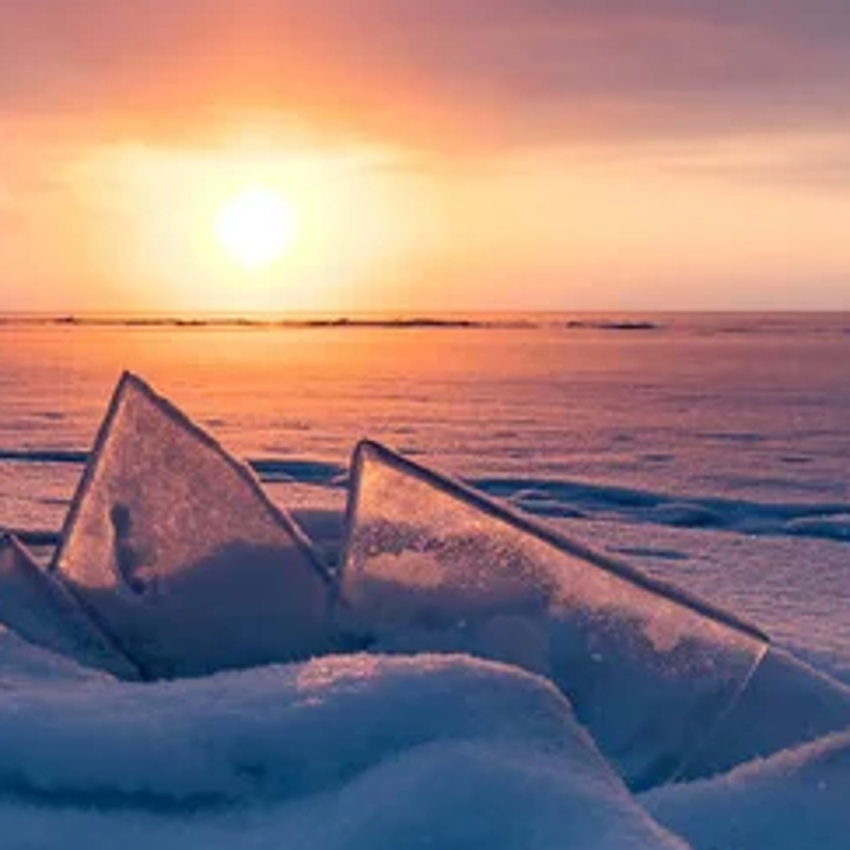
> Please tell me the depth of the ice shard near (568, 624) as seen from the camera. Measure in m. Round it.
3.0 m from the camera.
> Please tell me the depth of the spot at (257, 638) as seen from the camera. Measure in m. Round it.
3.1 m from the camera.
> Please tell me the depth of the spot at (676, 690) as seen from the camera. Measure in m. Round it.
2.9 m from the camera.
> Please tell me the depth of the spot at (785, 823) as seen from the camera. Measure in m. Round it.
2.3 m from the camera.
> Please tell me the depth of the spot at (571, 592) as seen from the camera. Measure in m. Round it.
3.1 m from the camera.
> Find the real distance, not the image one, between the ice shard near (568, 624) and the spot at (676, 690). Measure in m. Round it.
Looks like 0.2 m.
